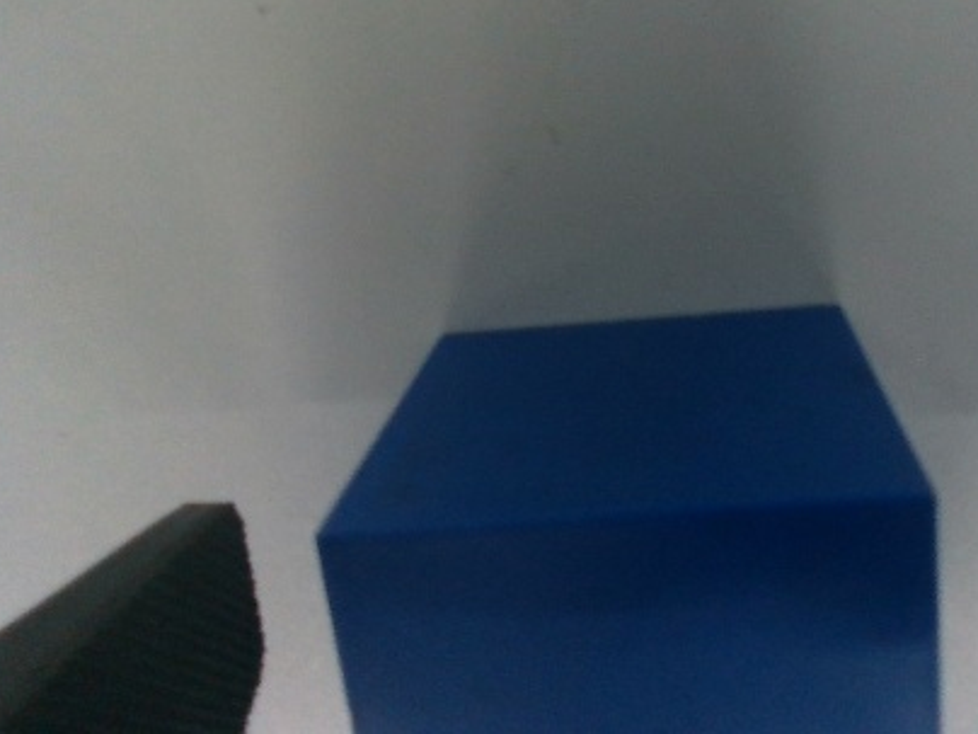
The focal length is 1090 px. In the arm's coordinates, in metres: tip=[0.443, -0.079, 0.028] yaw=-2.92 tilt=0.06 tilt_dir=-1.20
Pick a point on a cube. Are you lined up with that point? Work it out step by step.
Cube: at (633, 522)
Where the gripper would land: (655, 584)
Offset right in the image ≈ -0.003 m
Offset up in the image ≈ 0.011 m
Image right, in the arm's axes = (cos(yaw), sin(yaw)) = (cos(-2.92), sin(-2.92)) = (-0.976, -0.220)
Image up, in the arm's axes = (-sin(yaw), cos(yaw)) = (0.220, -0.976)
Move = offset right × image right + offset up × image up = -0.003 × (-0.976, -0.220) + 0.011 × (0.220, -0.976) = (0.005, -0.010) m
New position = tip + move = (0.443, -0.079) + (0.005, -0.010) = (0.448, -0.089) m
Length of the move = √(0.005² + (-0.010)²) = 0.011 m
Lined up (within 0.02 m)? 0.011 < 0.02, so yes
